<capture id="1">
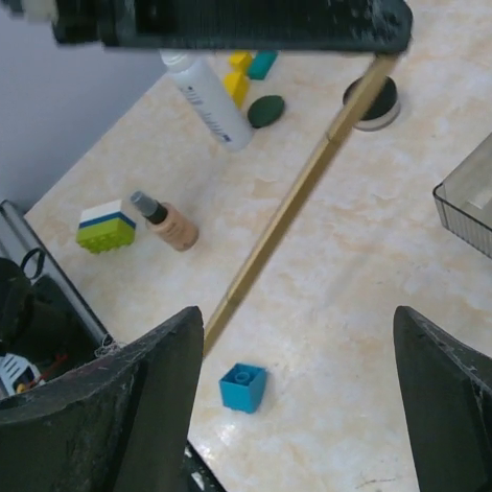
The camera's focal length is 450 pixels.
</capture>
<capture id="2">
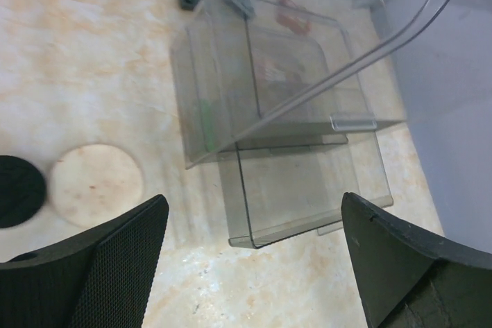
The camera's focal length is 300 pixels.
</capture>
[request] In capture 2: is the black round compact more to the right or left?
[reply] left
